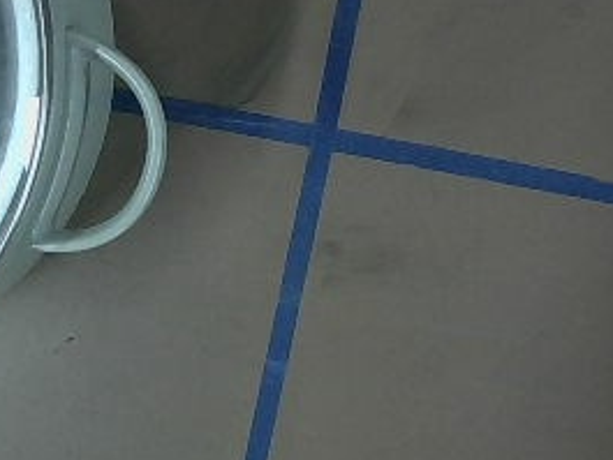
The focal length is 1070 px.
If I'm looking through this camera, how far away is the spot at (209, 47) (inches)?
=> about 17.8 in
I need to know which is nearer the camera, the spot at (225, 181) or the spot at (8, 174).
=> the spot at (8, 174)
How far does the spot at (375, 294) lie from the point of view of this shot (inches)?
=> about 18.6 in
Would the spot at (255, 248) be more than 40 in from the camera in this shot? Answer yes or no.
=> no
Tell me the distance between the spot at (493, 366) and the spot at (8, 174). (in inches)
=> about 9.6 in
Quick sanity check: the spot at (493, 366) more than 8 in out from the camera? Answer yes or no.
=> yes
